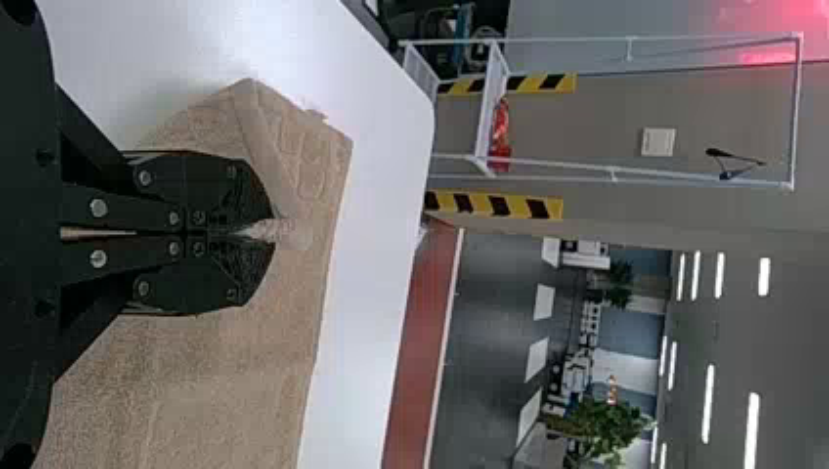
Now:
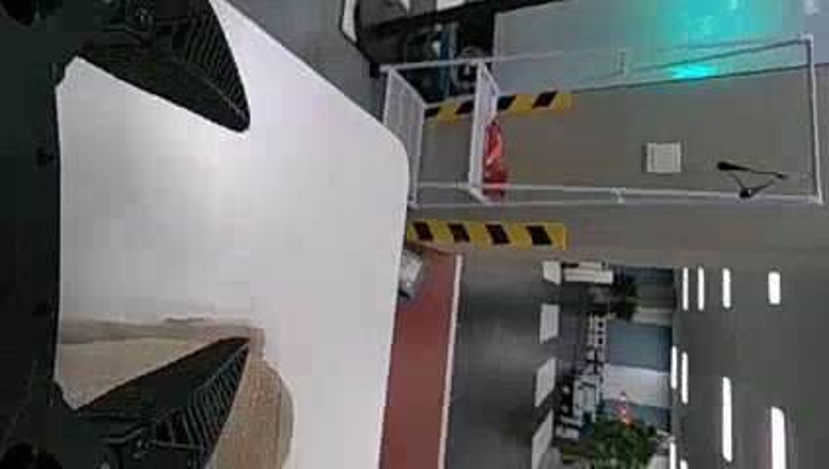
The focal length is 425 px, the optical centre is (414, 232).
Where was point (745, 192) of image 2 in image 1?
[725, 175]
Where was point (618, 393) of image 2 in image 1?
[607, 377]
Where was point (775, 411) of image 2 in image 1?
[752, 396]
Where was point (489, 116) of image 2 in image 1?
[498, 94]
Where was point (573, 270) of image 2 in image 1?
[572, 254]
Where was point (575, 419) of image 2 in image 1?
[563, 397]
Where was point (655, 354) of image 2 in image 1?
[646, 342]
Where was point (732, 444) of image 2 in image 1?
[710, 427]
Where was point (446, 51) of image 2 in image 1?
[462, 30]
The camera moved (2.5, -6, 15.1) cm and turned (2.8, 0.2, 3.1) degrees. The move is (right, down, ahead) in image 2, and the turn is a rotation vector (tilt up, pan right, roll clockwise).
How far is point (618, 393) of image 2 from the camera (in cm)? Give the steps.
In image 1: (607, 377)
Lens distortion: small
Without the rotation = (607, 377) rotated by (-2.8, -0.2, -3.1) degrees = (617, 389)
Parallax in y = 389 − 393 = -4 px, too small to triangulate
Estimated depth ≈ 1282.6 cm
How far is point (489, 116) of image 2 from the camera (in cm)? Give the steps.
In image 1: (498, 94)
Lens distortion: small
Without the rotation = (498, 94) rotated by (-2.8, -0.2, -3.1) degrees = (488, 112)
Parallax in y = 112 − 116 = -4 px, too small to triangulate
Estimated depth ≈ 185.1 cm
